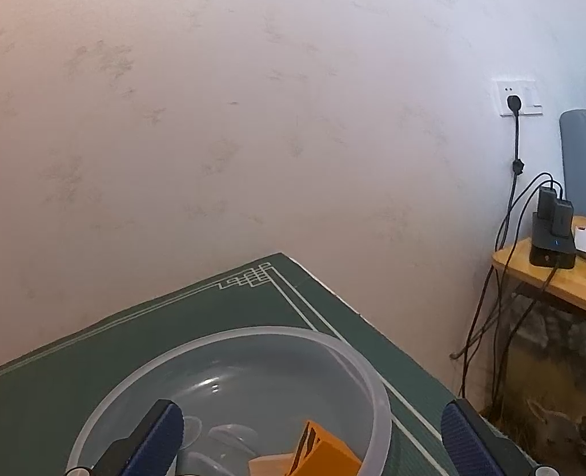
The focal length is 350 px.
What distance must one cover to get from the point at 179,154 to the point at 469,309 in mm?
661

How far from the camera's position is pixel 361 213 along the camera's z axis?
1.978ft

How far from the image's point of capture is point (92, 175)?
0.485 meters

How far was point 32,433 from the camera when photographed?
25.5 centimetres

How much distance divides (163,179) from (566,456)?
94.8 centimetres

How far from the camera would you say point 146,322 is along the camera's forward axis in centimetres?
44.7

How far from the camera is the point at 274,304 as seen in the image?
405mm

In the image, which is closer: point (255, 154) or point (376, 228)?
point (255, 154)

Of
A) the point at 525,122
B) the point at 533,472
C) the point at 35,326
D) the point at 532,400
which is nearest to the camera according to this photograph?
the point at 533,472

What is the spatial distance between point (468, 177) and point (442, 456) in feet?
1.998

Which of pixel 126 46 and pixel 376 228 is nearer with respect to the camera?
pixel 126 46

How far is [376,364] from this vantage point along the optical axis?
10.14 inches

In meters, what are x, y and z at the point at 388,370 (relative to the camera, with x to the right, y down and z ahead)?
(0.073, 0.100, 0.247)

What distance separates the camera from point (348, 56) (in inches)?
21.63

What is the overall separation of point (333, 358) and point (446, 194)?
516mm

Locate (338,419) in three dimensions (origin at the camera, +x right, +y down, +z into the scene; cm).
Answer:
(3.0, 11.8, 20.7)

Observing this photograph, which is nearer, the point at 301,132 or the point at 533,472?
the point at 533,472

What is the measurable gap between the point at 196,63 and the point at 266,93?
124 millimetres

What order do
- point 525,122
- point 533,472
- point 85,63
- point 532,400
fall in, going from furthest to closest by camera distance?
point 525,122 > point 532,400 > point 85,63 > point 533,472

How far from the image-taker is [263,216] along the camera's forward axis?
0.563 metres

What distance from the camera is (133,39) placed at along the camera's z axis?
46.2 centimetres

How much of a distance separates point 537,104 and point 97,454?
99.0 centimetres

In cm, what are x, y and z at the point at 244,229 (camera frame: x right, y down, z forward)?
(-7.7, -1.4, 55.9)
